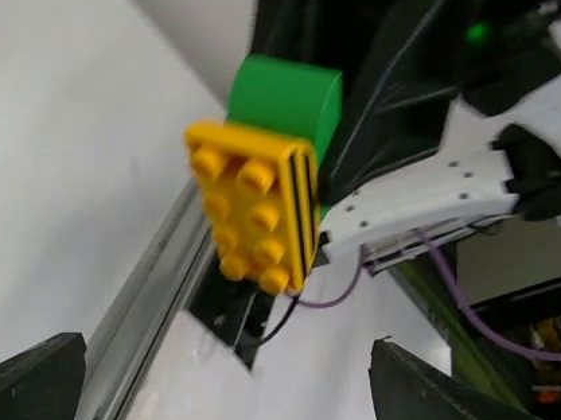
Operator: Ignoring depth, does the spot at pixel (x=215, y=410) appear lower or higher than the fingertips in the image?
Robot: lower
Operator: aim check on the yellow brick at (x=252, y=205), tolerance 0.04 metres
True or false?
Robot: true
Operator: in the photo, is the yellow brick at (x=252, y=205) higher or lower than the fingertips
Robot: higher
